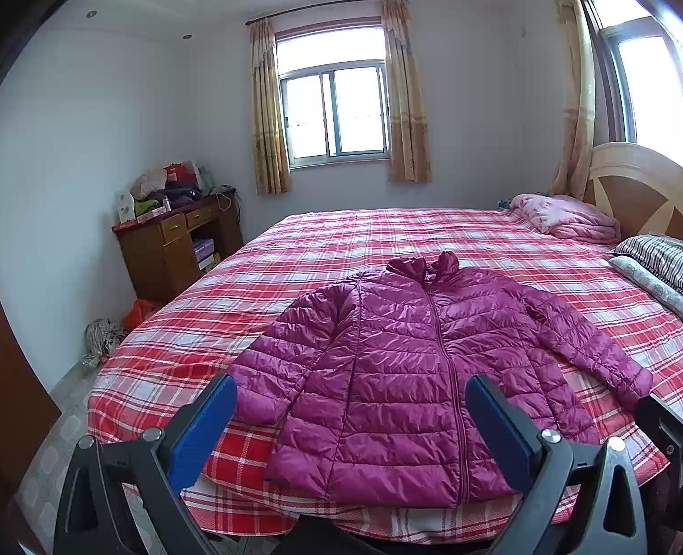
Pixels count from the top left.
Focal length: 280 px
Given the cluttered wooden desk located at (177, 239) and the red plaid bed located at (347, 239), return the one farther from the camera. The cluttered wooden desk.
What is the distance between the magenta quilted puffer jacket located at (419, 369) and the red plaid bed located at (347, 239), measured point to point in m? 0.8 meters.
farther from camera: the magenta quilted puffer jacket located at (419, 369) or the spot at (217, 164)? The spot at (217, 164).
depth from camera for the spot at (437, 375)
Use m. 0.4 meters.
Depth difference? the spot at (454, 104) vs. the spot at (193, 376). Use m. 1.5 meters.
